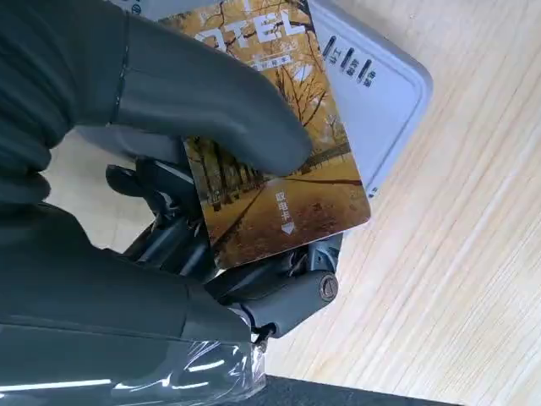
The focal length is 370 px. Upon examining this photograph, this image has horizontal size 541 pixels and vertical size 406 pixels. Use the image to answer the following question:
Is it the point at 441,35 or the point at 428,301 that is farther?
the point at 428,301

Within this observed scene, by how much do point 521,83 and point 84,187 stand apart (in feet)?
0.705

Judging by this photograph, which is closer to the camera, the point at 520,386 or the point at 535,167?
the point at 535,167

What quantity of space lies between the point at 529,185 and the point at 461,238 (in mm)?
47

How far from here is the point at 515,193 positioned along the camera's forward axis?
0.618ft

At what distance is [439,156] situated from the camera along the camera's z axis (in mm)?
176

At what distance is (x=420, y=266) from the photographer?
0.201 m

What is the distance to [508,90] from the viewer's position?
16.6 cm

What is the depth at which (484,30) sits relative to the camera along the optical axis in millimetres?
154

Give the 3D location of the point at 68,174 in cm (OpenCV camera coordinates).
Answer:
(-9.4, -1.3, 17.9)

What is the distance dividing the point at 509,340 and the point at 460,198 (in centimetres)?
12.5

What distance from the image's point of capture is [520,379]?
25.3 cm

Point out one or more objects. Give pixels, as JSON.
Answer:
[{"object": "card", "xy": [282, 183]}]

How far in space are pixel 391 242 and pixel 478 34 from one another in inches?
4.21

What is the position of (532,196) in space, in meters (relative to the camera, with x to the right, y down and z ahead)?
(0.146, -0.004, 0.190)

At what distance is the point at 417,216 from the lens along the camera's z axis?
187 mm

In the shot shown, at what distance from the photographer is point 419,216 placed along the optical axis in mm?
188
